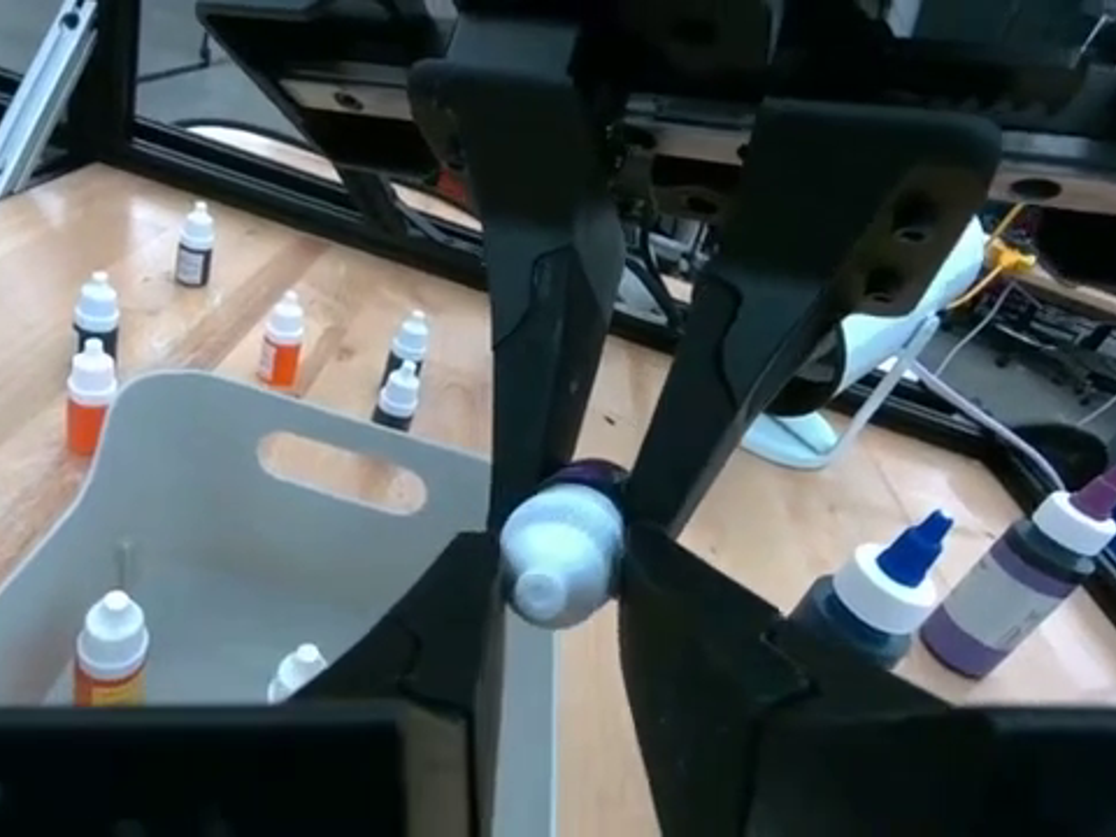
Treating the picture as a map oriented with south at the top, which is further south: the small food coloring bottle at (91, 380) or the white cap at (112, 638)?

the small food coloring bottle

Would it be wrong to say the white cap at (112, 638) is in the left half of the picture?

no

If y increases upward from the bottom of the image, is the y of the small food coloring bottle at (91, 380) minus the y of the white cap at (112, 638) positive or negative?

positive

